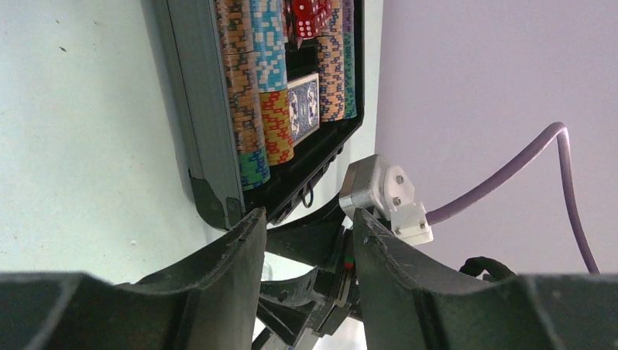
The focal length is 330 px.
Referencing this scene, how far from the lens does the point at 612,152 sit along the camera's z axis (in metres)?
0.66

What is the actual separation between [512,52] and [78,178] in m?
0.80

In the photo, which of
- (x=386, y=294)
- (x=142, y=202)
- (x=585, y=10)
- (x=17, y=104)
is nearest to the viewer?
(x=386, y=294)

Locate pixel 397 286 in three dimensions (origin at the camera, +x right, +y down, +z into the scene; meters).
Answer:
(0.020, 0.024, 0.073)

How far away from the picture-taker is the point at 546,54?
669 millimetres

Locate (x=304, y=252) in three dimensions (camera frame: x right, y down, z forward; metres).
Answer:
(-0.004, 0.066, 0.285)

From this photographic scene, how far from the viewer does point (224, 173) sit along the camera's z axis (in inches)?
8.61

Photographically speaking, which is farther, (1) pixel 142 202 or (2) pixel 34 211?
(1) pixel 142 202

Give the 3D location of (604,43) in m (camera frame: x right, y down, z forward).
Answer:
(0.570, -0.253, 0.628)

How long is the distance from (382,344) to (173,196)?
0.19m

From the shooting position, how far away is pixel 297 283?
245 mm

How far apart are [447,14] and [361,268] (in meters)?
0.78

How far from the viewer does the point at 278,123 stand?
27.3 centimetres

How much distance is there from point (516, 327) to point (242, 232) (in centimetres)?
8.6

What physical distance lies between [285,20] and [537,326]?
302 mm

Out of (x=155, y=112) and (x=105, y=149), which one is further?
(x=155, y=112)

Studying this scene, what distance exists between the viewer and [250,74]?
0.23 meters

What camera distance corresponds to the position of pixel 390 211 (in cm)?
19.2

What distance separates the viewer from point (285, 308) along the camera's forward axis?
26.5cm

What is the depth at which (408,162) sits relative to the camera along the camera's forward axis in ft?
2.75

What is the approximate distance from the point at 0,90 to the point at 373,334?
176mm

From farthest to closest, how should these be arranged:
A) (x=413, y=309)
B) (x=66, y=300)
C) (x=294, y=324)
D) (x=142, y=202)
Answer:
1. (x=294, y=324)
2. (x=142, y=202)
3. (x=413, y=309)
4. (x=66, y=300)

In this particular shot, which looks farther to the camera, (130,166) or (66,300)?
(130,166)
